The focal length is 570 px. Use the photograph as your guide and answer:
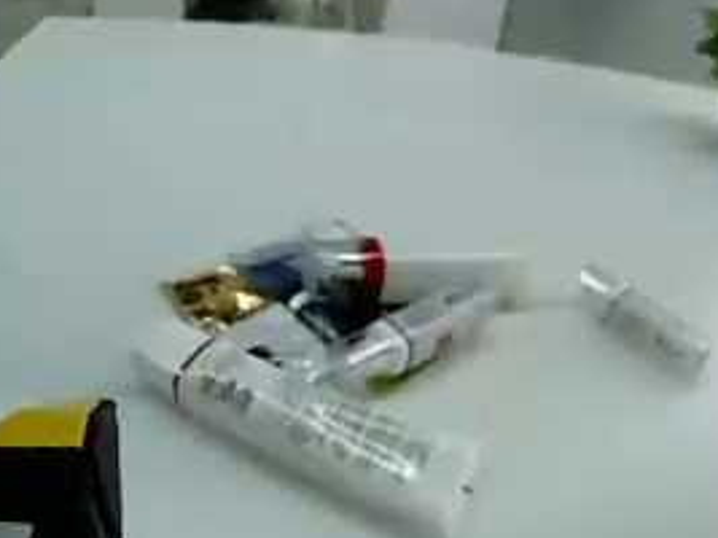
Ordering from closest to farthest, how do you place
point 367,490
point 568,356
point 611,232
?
1. point 367,490
2. point 568,356
3. point 611,232

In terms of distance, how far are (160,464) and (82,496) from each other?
0.195 meters

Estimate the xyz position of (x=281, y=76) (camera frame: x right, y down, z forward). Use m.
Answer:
(-0.119, -0.280, 0.805)

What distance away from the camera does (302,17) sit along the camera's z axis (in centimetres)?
326.1

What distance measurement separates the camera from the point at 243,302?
370 mm

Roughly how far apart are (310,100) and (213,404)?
1.791 feet

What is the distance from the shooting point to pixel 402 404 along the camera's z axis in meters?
0.321

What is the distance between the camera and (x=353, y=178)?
55.4cm

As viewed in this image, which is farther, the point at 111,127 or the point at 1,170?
the point at 111,127

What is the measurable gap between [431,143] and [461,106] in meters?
0.188

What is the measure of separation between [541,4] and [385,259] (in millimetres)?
3417

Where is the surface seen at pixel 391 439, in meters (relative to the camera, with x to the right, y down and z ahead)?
(0.014, 0.084, 0.271)

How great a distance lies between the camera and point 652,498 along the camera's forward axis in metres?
0.271

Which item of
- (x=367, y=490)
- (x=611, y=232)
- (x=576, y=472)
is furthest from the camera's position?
(x=611, y=232)

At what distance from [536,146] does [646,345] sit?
16.44 inches

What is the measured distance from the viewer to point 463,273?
393mm

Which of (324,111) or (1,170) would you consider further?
(324,111)

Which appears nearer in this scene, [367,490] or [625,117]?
[367,490]

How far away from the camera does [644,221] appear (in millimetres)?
573

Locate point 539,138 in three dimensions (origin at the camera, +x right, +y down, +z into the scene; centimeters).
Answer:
(25.3, -17.9, 75.7)

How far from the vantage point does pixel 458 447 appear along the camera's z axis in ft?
0.909

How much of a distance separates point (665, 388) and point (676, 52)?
2.675 metres

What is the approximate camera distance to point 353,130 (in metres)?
0.665
